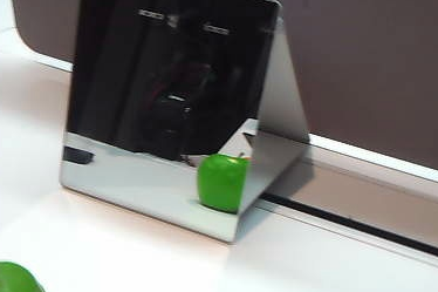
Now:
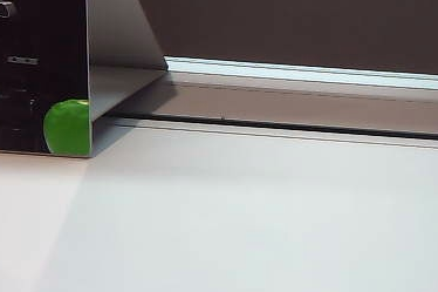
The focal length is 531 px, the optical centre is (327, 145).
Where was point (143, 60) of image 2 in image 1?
[291, 132]
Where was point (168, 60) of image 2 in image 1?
[311, 136]
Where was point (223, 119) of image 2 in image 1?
[350, 219]
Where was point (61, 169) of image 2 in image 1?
[208, 252]
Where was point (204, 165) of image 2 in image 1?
[327, 276]
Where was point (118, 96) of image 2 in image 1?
[267, 179]
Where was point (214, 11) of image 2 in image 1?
[363, 105]
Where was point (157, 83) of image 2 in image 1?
[299, 162]
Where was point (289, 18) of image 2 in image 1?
[432, 126]
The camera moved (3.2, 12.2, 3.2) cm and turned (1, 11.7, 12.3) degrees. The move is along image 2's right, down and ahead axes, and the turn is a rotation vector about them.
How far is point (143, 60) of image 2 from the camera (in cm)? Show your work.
Same point in image 1: (291, 132)
Lens distortion: small
Without the rotation = (291, 132) rotated by (-1, -11.7, -12.3) degrees = (179, 161)
Parallax in y = 161 − 60 = 101 px
Pixels from centre = 161 − 145 = 16 px
Depth = (focal length × move down − pixels from centre × move ahead) ÷ parallax = (531 × 12.2 − 16 × 3.2) ÷ 101 = (6478.2 − 51.2) ÷ 101 = 6427 ÷ 101 = 63.6 cm
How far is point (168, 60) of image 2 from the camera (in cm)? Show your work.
Same point in image 1: (311, 136)
Lens distortion: small
Without the rotation = (311, 136) rotated by (-1, -11.7, -12.3) degrees = (200, 161)
Parallax in y = 161 − 60 = 101 px
Pixels from centre = 161 − 145 = 16 px
Depth = (focal length × move down − pixels from centre × move ahead) ÷ parallax = (531 × 12.2 − 16 × 3.2) ÷ 101 = (6478.2 − 51.2) ÷ 101 = 6427 ÷ 101 = 63.6 cm
